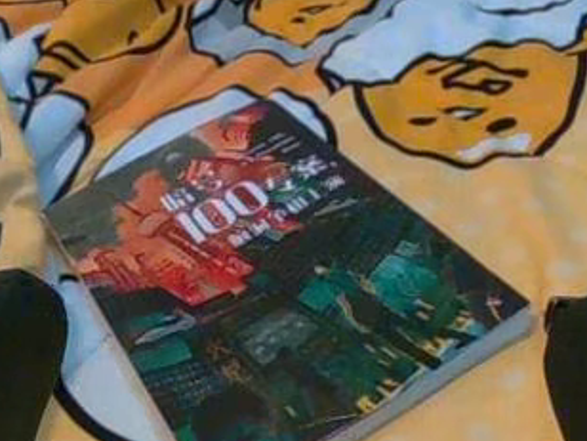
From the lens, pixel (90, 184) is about 39.9 cm away.
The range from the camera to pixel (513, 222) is 34.7 cm.
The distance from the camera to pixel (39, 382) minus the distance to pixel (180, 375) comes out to -20.8 cm.
